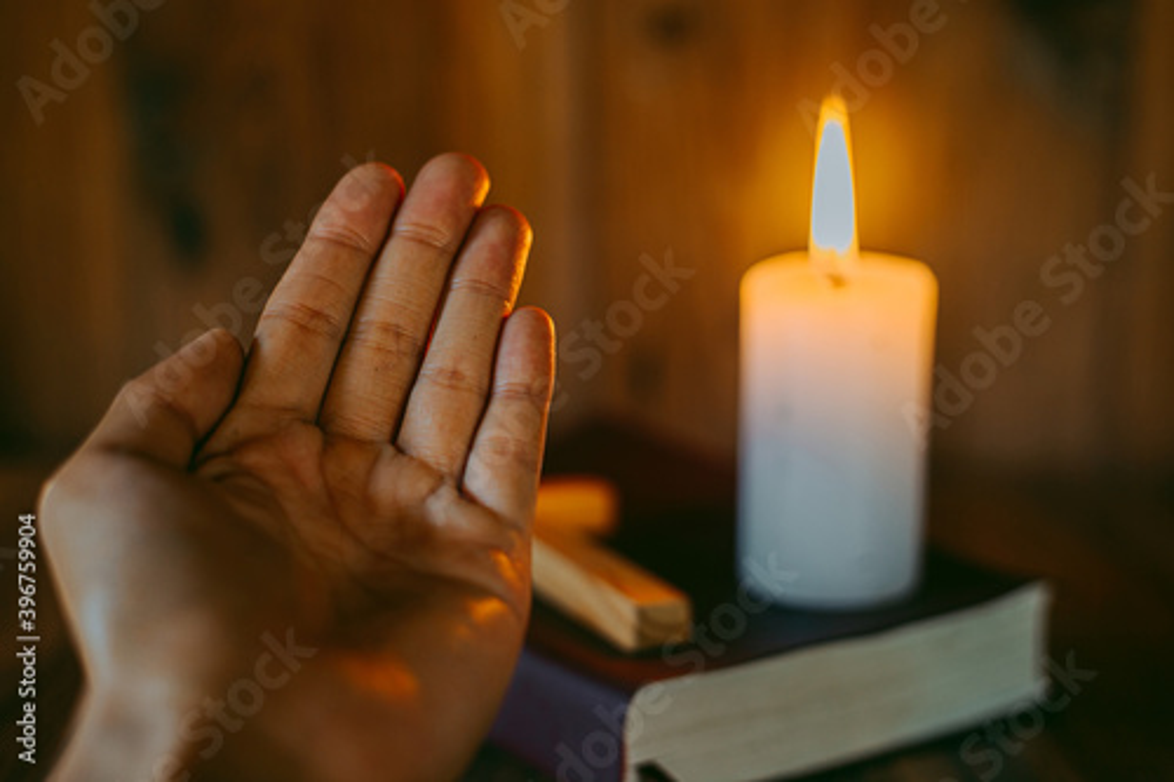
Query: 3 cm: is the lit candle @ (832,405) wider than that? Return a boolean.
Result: True
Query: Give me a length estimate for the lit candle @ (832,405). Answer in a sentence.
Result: I'd put the lit candle @ (832,405) at 16.6 cm.
